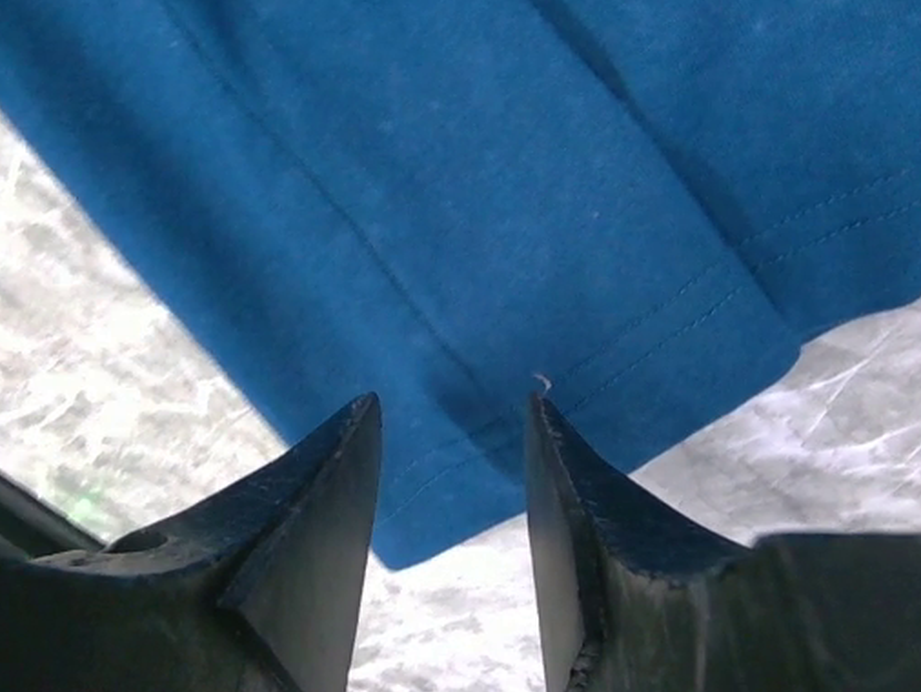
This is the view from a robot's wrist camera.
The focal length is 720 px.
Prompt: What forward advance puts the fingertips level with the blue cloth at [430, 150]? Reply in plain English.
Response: 3.9 cm in the pointing direction.

